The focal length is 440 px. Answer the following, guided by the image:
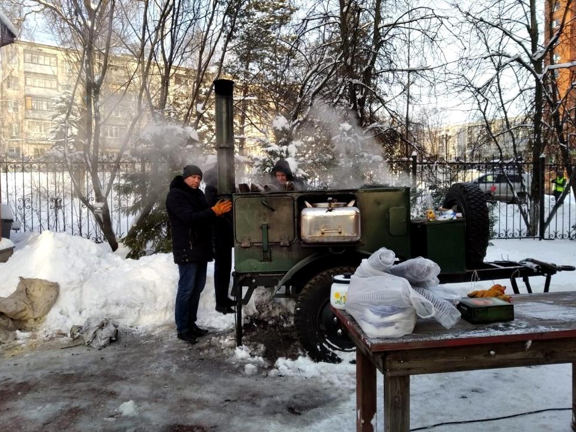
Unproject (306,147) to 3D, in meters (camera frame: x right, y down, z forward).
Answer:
(0.40, -1.45, 9.27)

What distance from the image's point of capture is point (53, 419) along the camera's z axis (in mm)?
3047

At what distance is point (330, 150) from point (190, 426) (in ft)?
22.8

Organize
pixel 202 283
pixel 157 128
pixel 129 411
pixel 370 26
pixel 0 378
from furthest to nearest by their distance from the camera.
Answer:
1. pixel 370 26
2. pixel 157 128
3. pixel 202 283
4. pixel 0 378
5. pixel 129 411

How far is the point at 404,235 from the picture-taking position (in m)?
4.00

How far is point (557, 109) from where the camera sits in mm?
10110

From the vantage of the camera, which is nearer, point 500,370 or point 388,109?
point 500,370

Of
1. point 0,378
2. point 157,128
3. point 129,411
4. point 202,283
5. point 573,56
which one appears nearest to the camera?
point 129,411

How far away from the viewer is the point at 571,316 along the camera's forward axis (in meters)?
2.30

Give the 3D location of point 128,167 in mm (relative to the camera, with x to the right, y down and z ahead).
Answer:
(-3187, -961, 8699)

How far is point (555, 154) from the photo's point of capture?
11.1m

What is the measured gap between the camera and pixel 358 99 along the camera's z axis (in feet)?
32.4

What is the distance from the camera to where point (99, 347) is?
4.41m

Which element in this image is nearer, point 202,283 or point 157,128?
point 202,283

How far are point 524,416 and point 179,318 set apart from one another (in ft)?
10.5

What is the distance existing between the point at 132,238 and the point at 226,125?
3.86 meters

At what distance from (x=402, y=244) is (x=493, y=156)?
8.27 m

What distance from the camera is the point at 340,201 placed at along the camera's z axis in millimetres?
4075

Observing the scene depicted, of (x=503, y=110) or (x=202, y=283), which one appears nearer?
(x=202, y=283)

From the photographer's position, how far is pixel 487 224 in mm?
4128

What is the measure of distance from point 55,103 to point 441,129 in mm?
21340

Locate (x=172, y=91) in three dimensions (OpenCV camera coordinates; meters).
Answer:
(-3.06, -3.27, 11.50)

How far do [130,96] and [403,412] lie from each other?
8.29m
